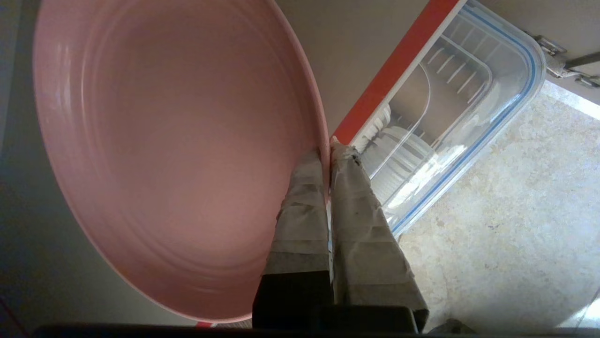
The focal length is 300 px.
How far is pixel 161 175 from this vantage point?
0.578ft

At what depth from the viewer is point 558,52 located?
338mm

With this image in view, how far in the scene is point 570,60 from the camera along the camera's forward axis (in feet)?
1.10

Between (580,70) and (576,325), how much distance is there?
0.48 metres

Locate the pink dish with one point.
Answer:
(178,155)

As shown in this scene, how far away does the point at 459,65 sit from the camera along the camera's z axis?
0.30 meters

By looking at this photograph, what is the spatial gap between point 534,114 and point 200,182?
569mm

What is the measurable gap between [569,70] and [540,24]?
7.4 cm

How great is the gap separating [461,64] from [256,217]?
0.26 m

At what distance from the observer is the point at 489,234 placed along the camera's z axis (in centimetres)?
57.0

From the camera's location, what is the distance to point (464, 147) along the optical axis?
298 millimetres

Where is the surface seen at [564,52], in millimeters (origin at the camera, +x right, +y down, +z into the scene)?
(294, -132, 333)

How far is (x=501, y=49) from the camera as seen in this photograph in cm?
27.2

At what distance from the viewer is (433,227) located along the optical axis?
0.61 meters

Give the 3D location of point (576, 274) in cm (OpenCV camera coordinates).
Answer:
(48.2, 18.4, 52.2)

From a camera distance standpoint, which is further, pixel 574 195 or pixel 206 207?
pixel 574 195

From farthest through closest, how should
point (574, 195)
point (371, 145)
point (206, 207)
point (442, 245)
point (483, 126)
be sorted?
point (442, 245), point (574, 195), point (371, 145), point (483, 126), point (206, 207)

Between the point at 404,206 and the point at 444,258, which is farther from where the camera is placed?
the point at 444,258
